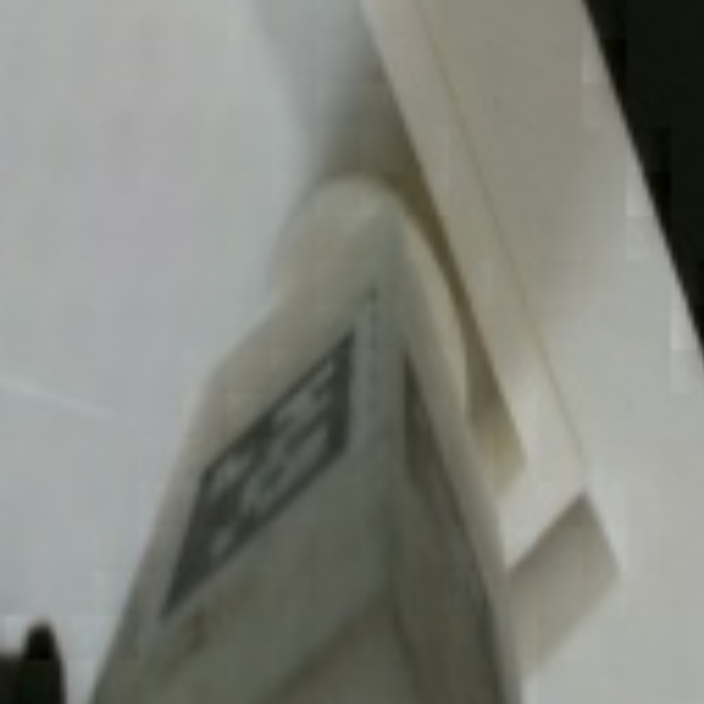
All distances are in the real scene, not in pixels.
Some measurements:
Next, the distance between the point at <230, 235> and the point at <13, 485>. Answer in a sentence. The direct distance between the point at <230, 235> and the point at <13, 485> works out to 4.5 centimetres.
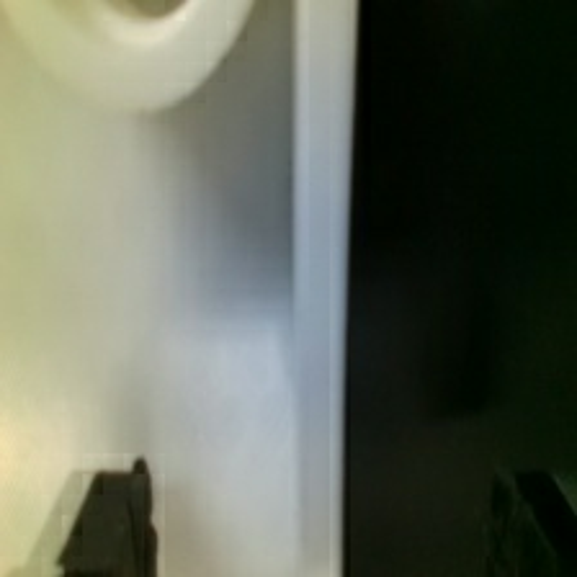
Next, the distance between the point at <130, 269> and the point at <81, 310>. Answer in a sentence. The direct distance between the point at <130, 269> and the point at <81, 310> works out to 1.1 centimetres.
